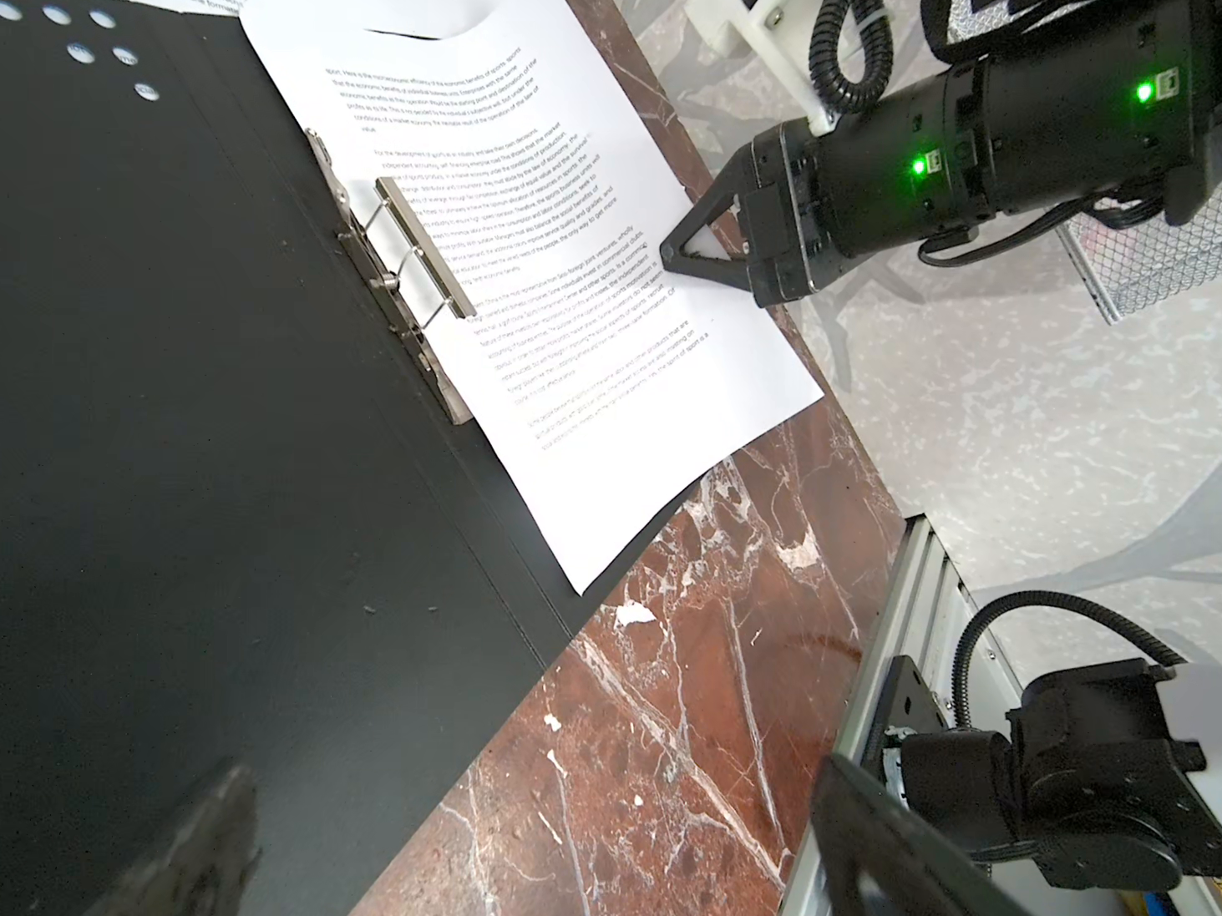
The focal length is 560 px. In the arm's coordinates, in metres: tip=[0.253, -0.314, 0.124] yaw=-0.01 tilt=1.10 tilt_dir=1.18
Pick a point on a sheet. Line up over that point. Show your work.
Sheet: at (621, 369)
Spot straight below the gripper: (312, 797)
Error right in the picture: about 0.147 m
Error up in the picture: about 0.216 m
Picture right, in the arm's axes = (cos(yaw), sin(yaw)) = (cos(-0.01), sin(-0.01)) = (1.000, -0.010)
Picture up, in the arm's axes = (-sin(yaw), cos(yaw)) = (0.010, 1.000)
Move = error right * picture right + error up * picture up = 0.147 * (1.000, -0.010) + 0.216 * (0.010, 1.000) = (0.149, 0.215) m
Goal = tip + move = (0.253, -0.314) + (0.149, 0.215) = (0.402, -0.099) m
Length of the move = sqrt(0.149^2 + 0.215^2) = 0.262 m
Already lined up (within 0.02 m)? 0.262 >= 0.02, so no
